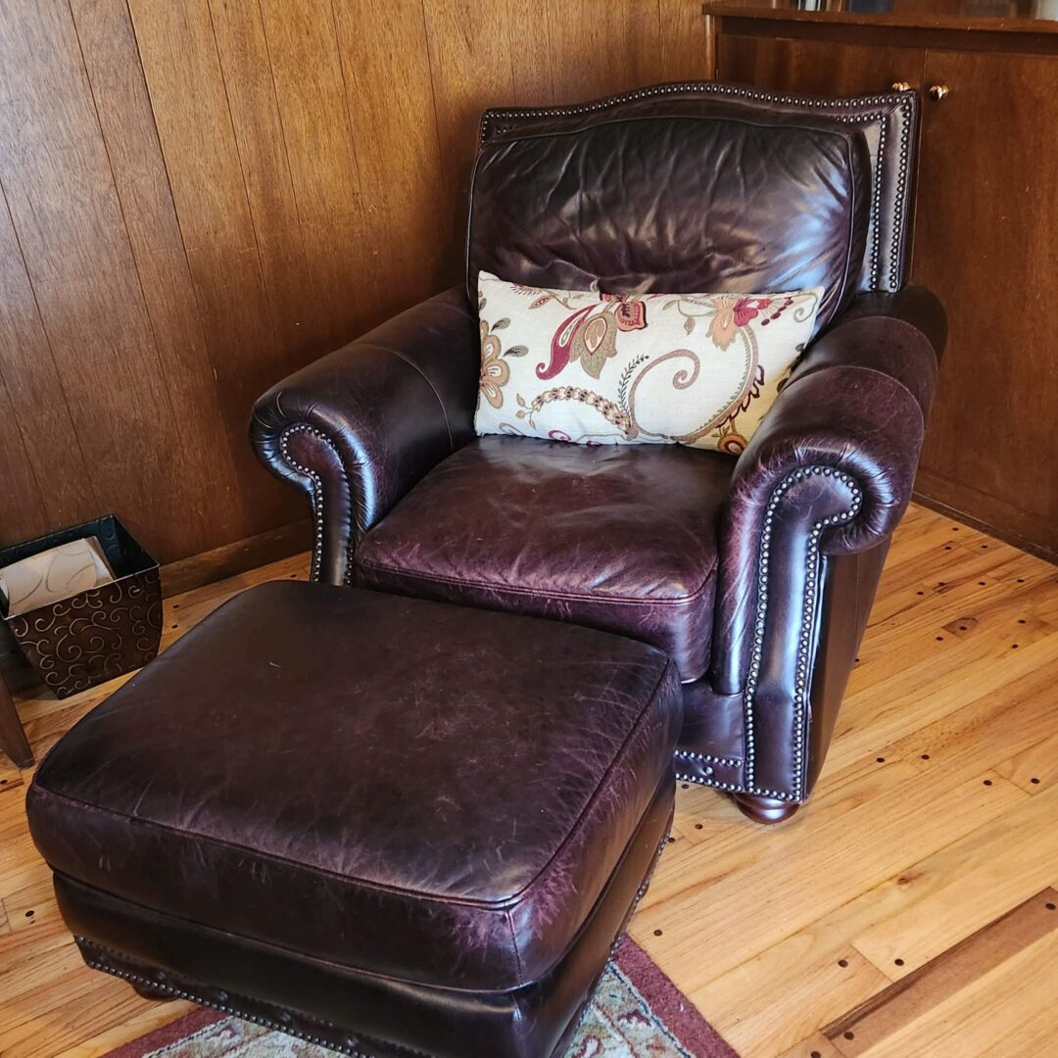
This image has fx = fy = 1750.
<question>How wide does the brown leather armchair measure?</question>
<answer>I'd say 84 cm.</answer>
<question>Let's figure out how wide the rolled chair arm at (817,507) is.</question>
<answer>It's about 23 cm across.</answer>
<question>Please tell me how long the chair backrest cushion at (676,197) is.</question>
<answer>About 70 cm.</answer>
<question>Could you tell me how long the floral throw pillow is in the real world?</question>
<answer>My estimate is 49 cm.</answer>
